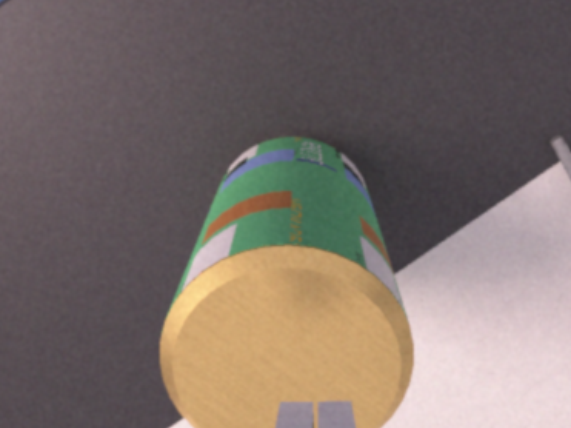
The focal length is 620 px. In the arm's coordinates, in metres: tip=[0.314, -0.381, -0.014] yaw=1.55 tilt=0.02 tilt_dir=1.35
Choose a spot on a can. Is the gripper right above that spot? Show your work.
Can: pixel (287, 302)
Going straight down, the gripper lands at: (313, 344)
Offset right in the image ≈ -0.006 m
Offset up in the image ≈ 0.012 m
Image right, in the arm's axes = (cos(yaw), sin(yaw)) = (cos(1.55), sin(1.55)) = (0.021, 1.000)
Image up, in the arm's axes = (-sin(yaw), cos(yaw)) = (-1.000, 0.021)
Move = offset right * image right + offset up * image up = -0.006 * (0.021, 1.000) + 0.012 * (-1.000, 0.021) = (-0.012, -0.006) m
Target = tip + move = (0.314, -0.381) + (-0.012, -0.006) = (0.302, -0.387) m
Distance to move = sqrt((-0.012)^2 + (-0.006)^2) = 0.013 m
Lined up (within 0.02 m)? 0.013 < 0.02, so yes
